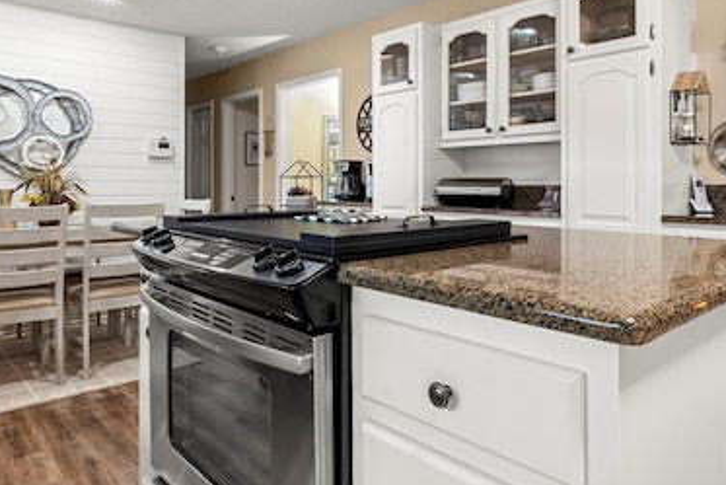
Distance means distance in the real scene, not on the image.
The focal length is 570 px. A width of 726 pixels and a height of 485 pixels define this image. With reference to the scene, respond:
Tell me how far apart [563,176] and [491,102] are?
0.71 metres

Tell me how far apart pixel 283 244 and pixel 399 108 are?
2955 millimetres

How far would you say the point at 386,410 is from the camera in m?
0.97

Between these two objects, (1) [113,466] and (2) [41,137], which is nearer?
(1) [113,466]

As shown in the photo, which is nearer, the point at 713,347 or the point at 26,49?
the point at 713,347

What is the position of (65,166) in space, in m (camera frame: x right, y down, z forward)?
(-2.30, -0.59, 4.37)

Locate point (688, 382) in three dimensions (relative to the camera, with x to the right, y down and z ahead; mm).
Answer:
(494, 210, 894)

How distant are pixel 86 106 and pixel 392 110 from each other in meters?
2.46

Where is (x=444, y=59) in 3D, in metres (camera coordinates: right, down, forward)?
(0.53, -1.19, 3.65)

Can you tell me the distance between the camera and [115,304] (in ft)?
10.8

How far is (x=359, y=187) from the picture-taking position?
4570 mm

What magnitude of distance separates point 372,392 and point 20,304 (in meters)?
2.62

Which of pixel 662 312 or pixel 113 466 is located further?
pixel 113 466

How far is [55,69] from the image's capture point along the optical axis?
4.32 m

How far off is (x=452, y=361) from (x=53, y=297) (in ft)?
9.63

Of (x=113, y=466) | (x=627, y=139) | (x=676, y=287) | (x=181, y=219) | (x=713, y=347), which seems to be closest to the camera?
(x=676, y=287)

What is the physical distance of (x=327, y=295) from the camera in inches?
39.0

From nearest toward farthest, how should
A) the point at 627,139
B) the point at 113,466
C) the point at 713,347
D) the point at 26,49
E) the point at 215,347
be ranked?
the point at 713,347
the point at 215,347
the point at 113,466
the point at 627,139
the point at 26,49

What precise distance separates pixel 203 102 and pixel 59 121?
9.15ft

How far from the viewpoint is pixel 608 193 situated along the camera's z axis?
9.08 feet

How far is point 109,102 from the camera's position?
4.63 meters

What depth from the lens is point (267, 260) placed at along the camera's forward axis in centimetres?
102

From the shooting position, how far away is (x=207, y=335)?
1225mm
